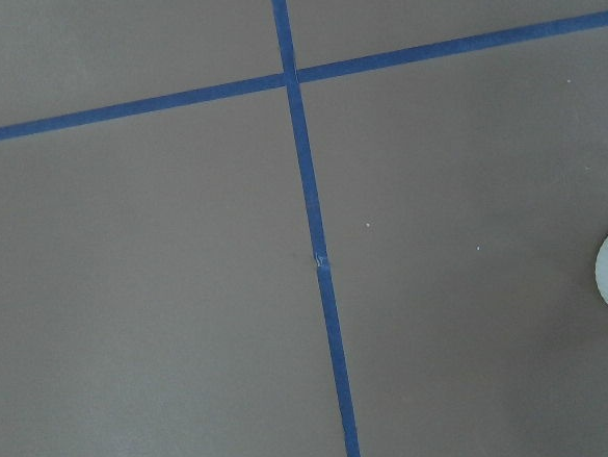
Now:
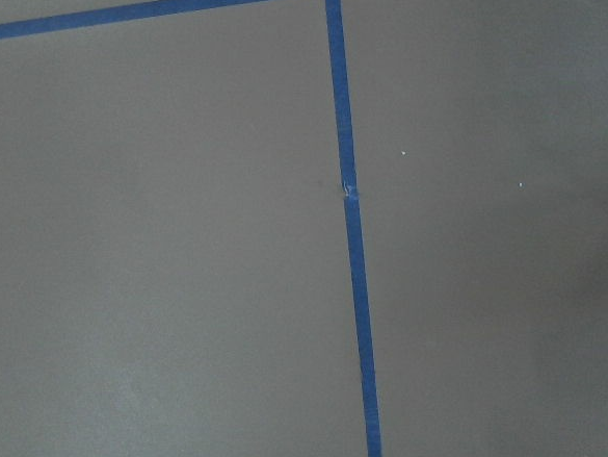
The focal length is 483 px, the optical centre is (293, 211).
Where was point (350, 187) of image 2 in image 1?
[321, 258]
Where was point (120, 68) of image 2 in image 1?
[107, 161]
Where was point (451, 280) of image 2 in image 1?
[421, 340]
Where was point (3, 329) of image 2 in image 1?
[10, 403]
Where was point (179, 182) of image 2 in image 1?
[165, 261]
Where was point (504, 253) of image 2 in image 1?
[468, 312]
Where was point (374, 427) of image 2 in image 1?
out of view
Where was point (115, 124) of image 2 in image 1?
[105, 211]
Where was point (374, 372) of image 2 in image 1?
[356, 429]
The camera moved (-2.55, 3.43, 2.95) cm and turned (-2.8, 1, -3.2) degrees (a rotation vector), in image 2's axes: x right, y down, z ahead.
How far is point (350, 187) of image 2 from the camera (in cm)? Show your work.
Same point in image 1: (321, 258)
Lens distortion: small
With the camera's turn undone = (321, 258) rotated by (2.8, -1, 3.2) degrees = (310, 235)
Parallax in y = 235 − 187 = 48 px
Pixels from centre = 235 − 211 = 24 px
Depth = (focal length × move down − pixels from centre × move ahead) ÷ parallax = (483 × 3.43 − 24 × 2.95) ÷ 48 = (1656.69 − 70.8) ÷ 48 = 1585.89 ÷ 48 = 33.0 cm
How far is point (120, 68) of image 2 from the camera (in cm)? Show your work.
Same point in image 1: (107, 161)
Lens distortion: small
With the camera's turn undone = (107, 161) rotated by (2.8, -1, 3.2) degrees = (100, 126)
Parallax in y = 126 − 68 = 58 px
Pixels from centre = 126 − 211 = -85 px
Depth = (focal length × move down − pixels from centre × move ahead) ÷ parallax = (483 × 3.43 − (-85) × 2.95) ÷ 58 = (1656.69 − (-250.75)) ÷ 58 = 1907.44 ÷ 58 = 32.9 cm
